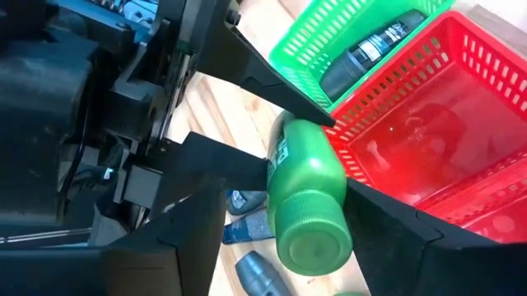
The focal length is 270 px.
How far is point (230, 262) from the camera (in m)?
0.401
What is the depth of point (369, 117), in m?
0.266
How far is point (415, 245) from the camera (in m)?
0.064
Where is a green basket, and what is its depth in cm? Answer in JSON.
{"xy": [335, 23], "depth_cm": 30.2}
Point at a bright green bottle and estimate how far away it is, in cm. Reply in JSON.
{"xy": [306, 173], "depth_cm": 9.0}
